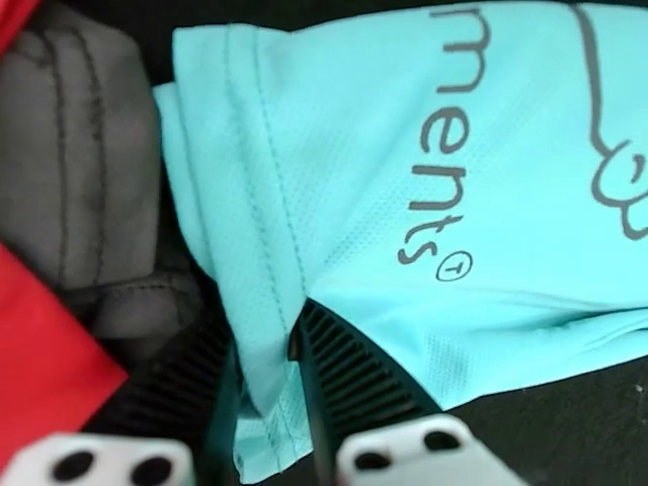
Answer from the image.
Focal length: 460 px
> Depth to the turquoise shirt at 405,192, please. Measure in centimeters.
It's 12.7 cm away.
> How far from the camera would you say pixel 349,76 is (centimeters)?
Its depth is about 11.9 cm.
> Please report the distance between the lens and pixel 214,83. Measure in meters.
0.114 m.
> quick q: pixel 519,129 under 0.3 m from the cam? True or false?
true
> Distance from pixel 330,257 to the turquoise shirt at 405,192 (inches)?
About 1.1 in.
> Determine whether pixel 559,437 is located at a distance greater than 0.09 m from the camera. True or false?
true
